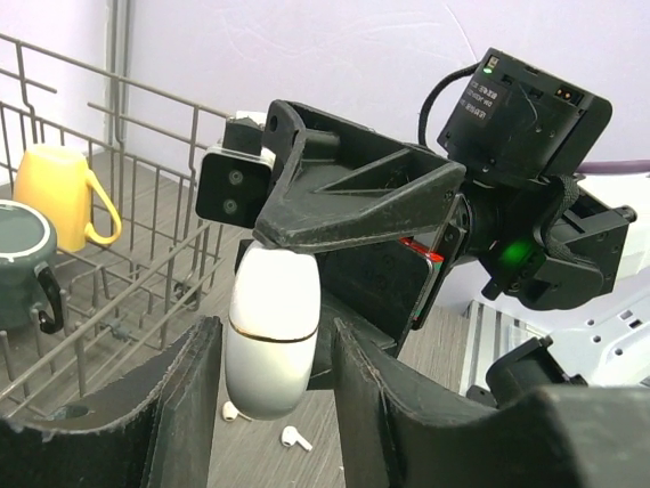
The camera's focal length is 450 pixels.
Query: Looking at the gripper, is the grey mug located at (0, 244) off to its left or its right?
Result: left
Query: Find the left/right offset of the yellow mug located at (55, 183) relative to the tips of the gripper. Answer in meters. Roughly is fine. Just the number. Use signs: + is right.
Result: -0.23
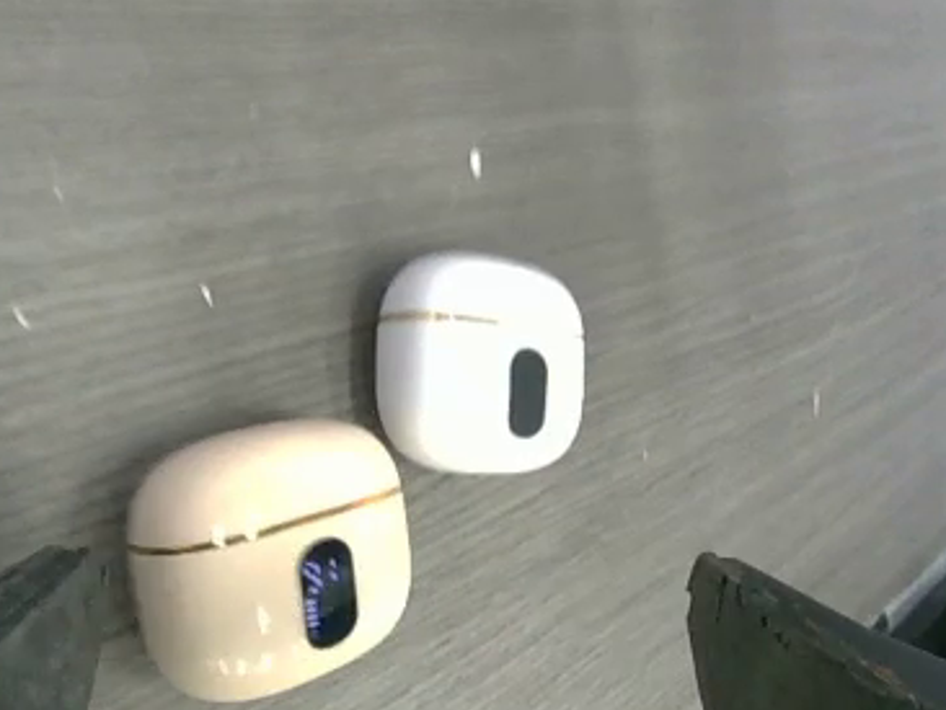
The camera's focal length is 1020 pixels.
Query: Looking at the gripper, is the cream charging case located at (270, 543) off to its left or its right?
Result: left
